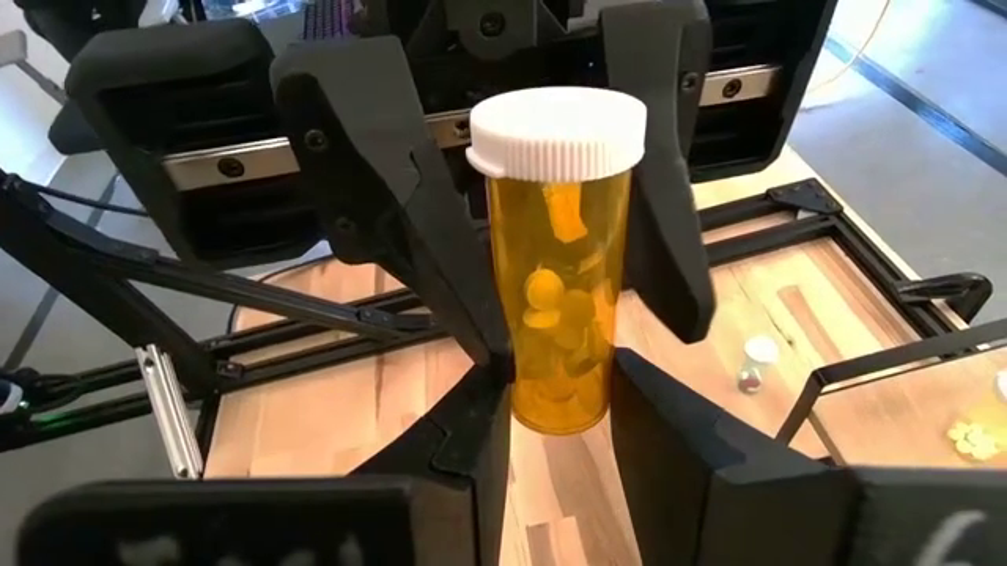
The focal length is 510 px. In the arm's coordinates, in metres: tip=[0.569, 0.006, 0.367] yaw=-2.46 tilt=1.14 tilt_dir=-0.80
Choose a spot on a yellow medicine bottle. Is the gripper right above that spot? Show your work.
Yellow medicine bottle: at (557, 134)
Where the gripper would land: (562, 369)
Gap right in the picture: about 0.006 m
Gap up in the picture: about 0.007 m
Picture right, in the arm's axes = (cos(yaw), sin(yaw)) = (cos(-2.46), sin(-2.46)) = (-0.777, -0.630)
Picture up, in the arm's axes = (-sin(yaw), cos(yaw)) = (0.630, -0.777)
Move = gap right * picture right + gap up * picture up = 0.006 * (-0.777, -0.630) + 0.007 * (0.630, -0.777) = (0.000, -0.009) m
New position = tip + move = (0.569, 0.006) + (0.000, -0.009) = (0.569, -0.003) m
Length of the move = sqrt(0.000^2 + (-0.009)^2) = 0.009 m
Lined up (within 0.02 m)? 0.009 < 0.02, so yes
